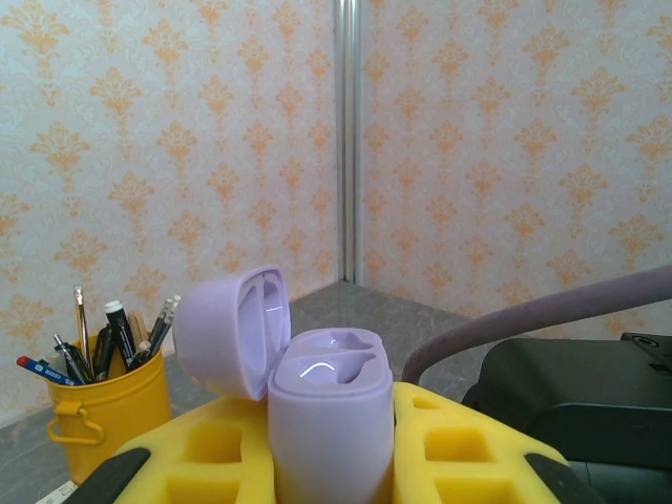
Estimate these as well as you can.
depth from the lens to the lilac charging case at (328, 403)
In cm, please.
5.8
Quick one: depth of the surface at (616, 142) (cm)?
53.6
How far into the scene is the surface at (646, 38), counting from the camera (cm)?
49.5
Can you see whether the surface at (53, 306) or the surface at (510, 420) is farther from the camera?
surface at (53, 306)
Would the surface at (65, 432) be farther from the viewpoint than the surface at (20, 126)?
No
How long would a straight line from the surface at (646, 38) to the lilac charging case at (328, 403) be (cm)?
64.4
